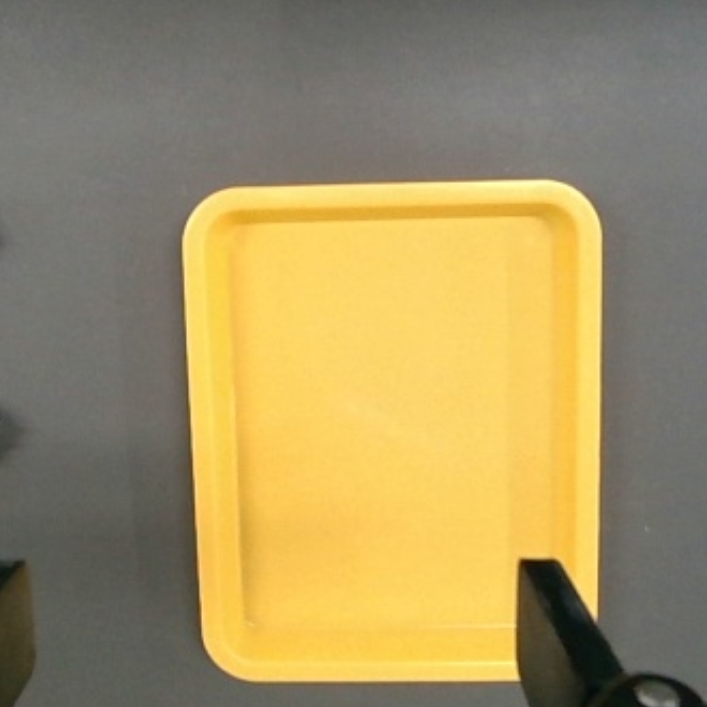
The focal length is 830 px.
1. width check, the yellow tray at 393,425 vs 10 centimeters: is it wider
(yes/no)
Yes.
